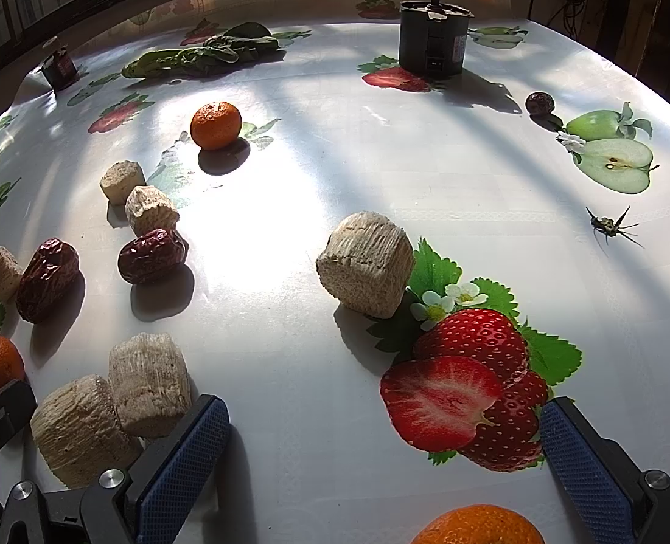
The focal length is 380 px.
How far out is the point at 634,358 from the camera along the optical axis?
0.352 feet

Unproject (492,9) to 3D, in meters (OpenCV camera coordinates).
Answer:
(0.218, -0.400, 0.420)

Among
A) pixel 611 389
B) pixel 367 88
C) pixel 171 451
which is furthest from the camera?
pixel 367 88

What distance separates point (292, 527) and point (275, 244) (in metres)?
0.11

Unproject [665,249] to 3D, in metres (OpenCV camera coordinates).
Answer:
(0.167, -0.014, 0.135)

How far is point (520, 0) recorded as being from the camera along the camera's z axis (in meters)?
0.89

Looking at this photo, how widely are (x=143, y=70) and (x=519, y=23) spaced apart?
0.47m

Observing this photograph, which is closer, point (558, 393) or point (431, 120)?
point (558, 393)

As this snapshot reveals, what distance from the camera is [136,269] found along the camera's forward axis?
0.14 metres

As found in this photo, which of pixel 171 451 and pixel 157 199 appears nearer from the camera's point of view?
pixel 171 451

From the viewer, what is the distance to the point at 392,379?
0.384 feet

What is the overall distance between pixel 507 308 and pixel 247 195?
0.438 ft

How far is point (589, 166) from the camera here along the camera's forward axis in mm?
185

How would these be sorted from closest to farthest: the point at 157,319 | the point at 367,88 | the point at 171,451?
the point at 171,451
the point at 157,319
the point at 367,88

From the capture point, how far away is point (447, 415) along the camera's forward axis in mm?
107

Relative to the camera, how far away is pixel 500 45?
329 mm

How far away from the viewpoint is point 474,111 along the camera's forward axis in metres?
0.23

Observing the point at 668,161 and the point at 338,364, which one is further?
the point at 668,161

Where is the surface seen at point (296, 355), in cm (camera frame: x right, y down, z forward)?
(-1.4, 2.9, 12.6)

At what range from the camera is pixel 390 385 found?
11.6 centimetres

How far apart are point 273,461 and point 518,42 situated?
1.467 feet

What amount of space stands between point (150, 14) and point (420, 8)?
1.633 feet

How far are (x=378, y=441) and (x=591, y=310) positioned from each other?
99 millimetres
